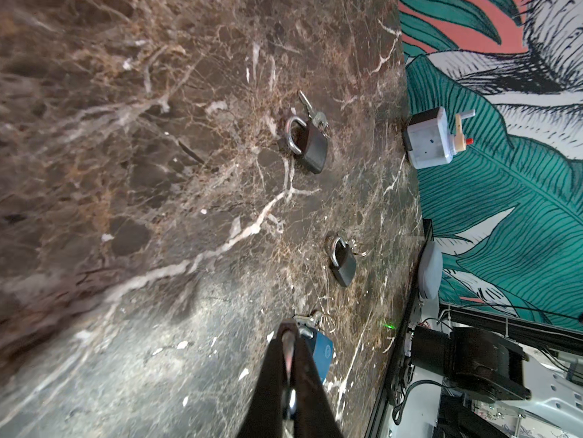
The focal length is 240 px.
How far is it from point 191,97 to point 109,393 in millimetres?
135

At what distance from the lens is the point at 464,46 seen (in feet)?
1.438

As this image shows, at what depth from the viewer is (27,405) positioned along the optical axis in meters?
0.086

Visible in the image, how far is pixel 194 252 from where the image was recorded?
133 millimetres

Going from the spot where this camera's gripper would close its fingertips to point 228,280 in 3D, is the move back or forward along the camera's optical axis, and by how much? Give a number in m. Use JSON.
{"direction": "forward", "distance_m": 0.056}

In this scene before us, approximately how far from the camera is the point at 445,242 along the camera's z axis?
0.654 meters

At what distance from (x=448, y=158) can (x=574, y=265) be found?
38.6 cm

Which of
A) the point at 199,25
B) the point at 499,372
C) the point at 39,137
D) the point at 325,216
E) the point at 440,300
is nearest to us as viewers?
the point at 39,137

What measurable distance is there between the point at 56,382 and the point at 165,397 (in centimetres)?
4.9

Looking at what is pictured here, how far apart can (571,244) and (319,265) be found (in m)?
0.606

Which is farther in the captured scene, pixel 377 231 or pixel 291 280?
pixel 377 231

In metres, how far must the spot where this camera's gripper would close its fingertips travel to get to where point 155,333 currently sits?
0.068

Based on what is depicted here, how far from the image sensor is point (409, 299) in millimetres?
488

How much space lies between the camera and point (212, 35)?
137mm

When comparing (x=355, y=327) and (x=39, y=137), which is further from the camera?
(x=355, y=327)

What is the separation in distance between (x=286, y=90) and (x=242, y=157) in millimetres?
70

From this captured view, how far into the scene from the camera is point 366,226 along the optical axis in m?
0.319

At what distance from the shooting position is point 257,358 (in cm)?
17.3

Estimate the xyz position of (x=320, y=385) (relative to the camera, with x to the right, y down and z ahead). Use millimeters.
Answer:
(8, 44, 71)

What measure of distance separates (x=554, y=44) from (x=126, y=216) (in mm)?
612

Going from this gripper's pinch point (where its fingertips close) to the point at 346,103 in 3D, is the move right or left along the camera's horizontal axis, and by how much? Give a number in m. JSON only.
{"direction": "right", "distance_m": 0.062}

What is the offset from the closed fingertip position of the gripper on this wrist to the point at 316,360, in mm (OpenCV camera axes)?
(23, 61, 111)

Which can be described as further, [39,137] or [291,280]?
[291,280]

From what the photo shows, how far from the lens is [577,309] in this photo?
1.880ft

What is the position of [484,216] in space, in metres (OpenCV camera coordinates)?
(0.438, -0.007, 0.569)

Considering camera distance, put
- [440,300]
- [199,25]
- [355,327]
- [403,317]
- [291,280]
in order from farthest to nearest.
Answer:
[440,300]
[403,317]
[355,327]
[291,280]
[199,25]

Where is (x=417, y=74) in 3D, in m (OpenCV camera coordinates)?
(0.256, -0.275, 0.497)
